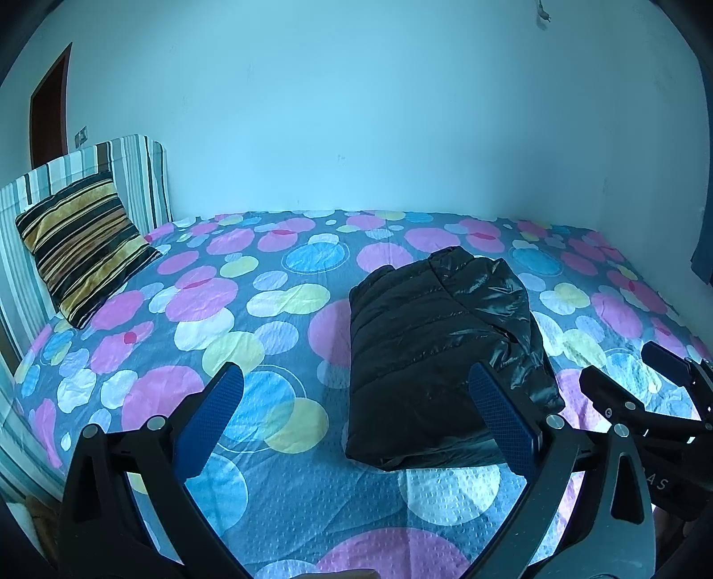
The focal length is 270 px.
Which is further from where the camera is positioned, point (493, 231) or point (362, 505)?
point (493, 231)

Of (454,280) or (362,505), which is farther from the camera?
(454,280)

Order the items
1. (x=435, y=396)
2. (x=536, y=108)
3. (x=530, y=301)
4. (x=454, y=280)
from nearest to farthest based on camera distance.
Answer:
1. (x=435, y=396)
2. (x=454, y=280)
3. (x=530, y=301)
4. (x=536, y=108)

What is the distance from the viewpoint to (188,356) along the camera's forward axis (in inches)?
14.58

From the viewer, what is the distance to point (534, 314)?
448mm

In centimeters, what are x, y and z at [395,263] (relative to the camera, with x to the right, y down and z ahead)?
(9.0, -5.5, 62.8)

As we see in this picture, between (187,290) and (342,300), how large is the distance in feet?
1.189

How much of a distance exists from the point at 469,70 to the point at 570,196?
62.6cm

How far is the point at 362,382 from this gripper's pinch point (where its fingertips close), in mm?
137

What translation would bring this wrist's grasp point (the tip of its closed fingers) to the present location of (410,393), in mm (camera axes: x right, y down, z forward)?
(44, 52, 78)

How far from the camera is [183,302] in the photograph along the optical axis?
0.500 meters

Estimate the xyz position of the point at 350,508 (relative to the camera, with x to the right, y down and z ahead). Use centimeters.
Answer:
(-0.7, 20.7, 19.5)

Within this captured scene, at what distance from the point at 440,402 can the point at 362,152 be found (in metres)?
0.852

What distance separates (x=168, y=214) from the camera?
0.972 m

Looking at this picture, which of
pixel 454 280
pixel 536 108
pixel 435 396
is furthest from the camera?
pixel 536 108

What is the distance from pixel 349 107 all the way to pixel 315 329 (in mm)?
736

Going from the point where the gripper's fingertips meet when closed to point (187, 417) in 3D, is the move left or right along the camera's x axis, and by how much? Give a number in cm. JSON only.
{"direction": "left", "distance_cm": 5.3}

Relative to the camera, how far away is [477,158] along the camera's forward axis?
810mm

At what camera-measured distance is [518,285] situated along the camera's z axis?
0.300 metres

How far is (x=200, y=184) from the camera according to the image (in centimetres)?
93.7

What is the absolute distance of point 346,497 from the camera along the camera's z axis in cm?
20.5

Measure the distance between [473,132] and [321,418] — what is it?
933mm

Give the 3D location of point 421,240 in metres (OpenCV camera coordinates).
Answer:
(0.173, -0.125, 0.719)

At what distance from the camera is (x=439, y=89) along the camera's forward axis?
701 millimetres

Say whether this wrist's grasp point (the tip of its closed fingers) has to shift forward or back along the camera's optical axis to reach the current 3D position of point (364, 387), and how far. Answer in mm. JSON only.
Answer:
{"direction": "forward", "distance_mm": 115}

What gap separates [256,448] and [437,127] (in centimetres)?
95.9

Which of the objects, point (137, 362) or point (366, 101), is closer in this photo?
point (137, 362)
